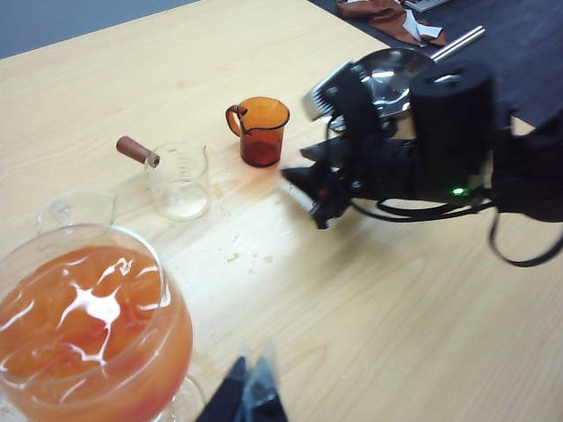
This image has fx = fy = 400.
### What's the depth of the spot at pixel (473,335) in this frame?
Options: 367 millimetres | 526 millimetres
367 millimetres

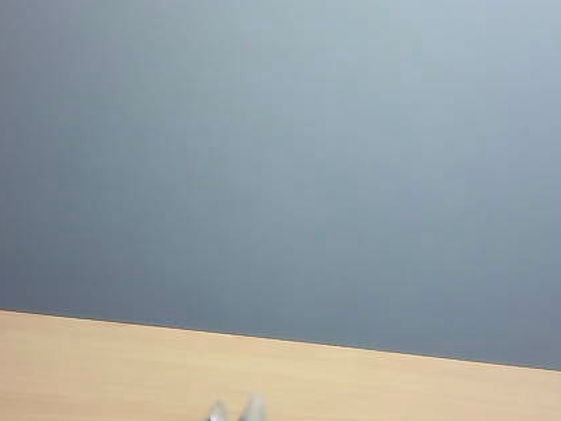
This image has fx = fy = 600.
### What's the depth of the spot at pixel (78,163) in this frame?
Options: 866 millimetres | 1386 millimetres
866 millimetres

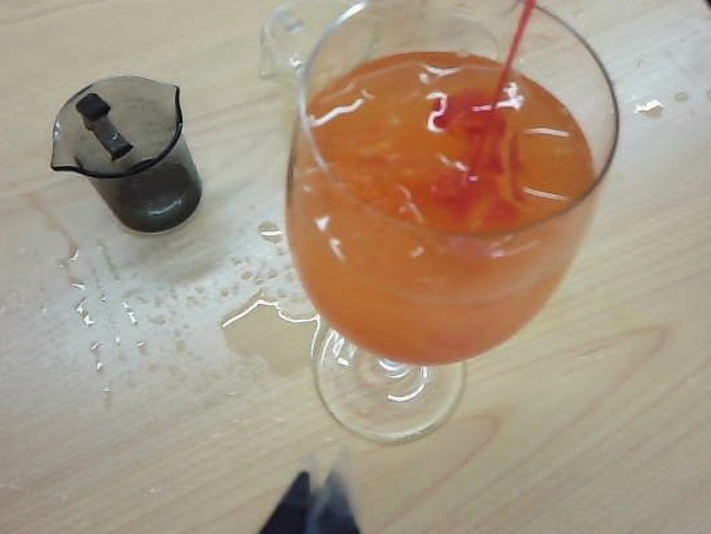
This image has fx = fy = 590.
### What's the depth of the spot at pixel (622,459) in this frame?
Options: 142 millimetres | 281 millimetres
281 millimetres

